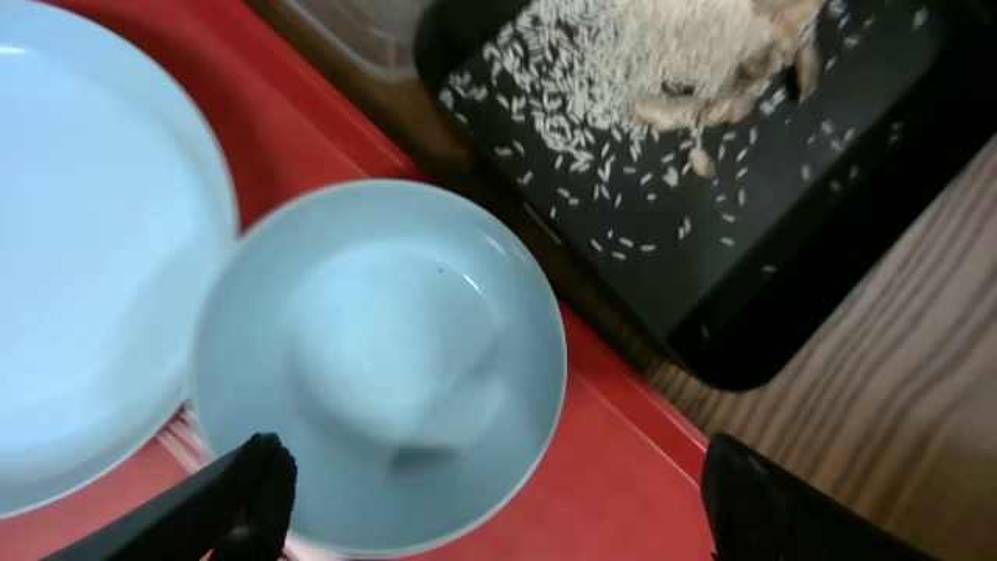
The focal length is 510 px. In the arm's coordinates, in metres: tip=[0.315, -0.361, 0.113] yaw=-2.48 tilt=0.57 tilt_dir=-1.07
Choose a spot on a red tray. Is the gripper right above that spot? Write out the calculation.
Red tray: pixel (608, 505)
Going straight down, the gripper lands at: (469, 393)
Gap right in the picture ≈ 0.060 m
Gap up in the picture ≈ -0.048 m
Picture right, in the arm's axes = (cos(yaw), sin(yaw)) = (cos(-2.48), sin(-2.48)) = (-0.789, -0.614)
Picture up, in the arm's axes = (-sin(yaw), cos(yaw)) = (0.614, -0.789)
Move = gap right * picture right + gap up * picture up = 0.060 * (-0.789, -0.614) + (-0.048) * (0.614, -0.789) = (-0.077, 0.001) m
New position = tip + move = (0.315, -0.361) + (-0.077, 0.001) = (0.238, -0.360) m
Distance to move = sqrt((-0.077)^2 + 0.001^2) = 0.077 m
Lined up (within 0.02 m)? 0.077 >= 0.02, so no
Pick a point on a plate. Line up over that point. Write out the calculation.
Plate: pixel (116, 184)
Going straight down, the gripper lands at: (469, 393)
Gap right in the picture ≈ -0.141 m
Gap up in the picture ≈ 0.082 m
Picture right, in the arm's axes = (cos(yaw), sin(yaw)) = (cos(-2.48), sin(-2.48)) = (-0.789, -0.614)
Picture up, in the arm's axes = (-sin(yaw), cos(yaw)) = (0.614, -0.789)
Move = gap right * picture right + gap up * picture up = -0.141 * (-0.789, -0.614) + 0.082 * (0.614, -0.789) = (0.162, 0.022) m
New position = tip + move = (0.315, -0.361) + (0.162, 0.022) = (0.477, -0.339) m
Distance to move = sqrt(0.162^2 + 0.022^2) = 0.163 m
Lined up before the move (within 0.02 m)? 0.163 >= 0.02, so no
